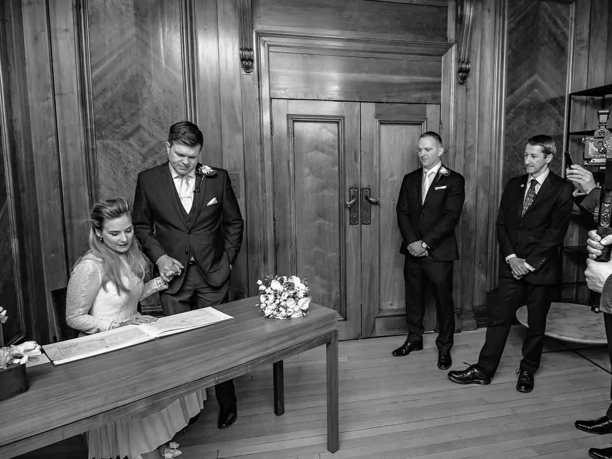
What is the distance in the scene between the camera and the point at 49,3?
12.0 feet

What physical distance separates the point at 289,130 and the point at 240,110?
1.44ft

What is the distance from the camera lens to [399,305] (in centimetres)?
439

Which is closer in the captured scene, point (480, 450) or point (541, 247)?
point (480, 450)

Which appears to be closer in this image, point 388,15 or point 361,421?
point 361,421

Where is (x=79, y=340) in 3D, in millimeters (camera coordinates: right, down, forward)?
(-981, 486, 2207)

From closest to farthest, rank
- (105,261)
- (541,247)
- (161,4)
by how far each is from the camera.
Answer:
(105,261)
(541,247)
(161,4)

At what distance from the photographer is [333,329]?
8.10ft

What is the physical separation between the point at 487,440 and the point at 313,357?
1.67 m

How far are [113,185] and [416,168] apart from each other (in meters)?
2.54

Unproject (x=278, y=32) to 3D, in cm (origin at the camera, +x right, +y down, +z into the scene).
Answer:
(-21, -163, 392)

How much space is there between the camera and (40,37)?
144 inches

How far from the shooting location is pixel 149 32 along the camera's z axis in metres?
3.80

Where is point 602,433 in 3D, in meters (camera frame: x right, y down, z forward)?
(1.74, 1.20, 2.60)

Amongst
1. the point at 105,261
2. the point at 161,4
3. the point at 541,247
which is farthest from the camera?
the point at 161,4

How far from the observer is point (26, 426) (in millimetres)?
1534

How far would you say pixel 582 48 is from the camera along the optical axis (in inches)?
170

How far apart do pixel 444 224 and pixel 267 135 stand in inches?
64.6

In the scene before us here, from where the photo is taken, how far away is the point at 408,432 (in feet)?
8.95

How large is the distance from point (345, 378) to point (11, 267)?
8.08 ft

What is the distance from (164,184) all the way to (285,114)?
140 centimetres

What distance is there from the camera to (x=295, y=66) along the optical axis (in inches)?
157

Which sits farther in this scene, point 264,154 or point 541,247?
point 264,154
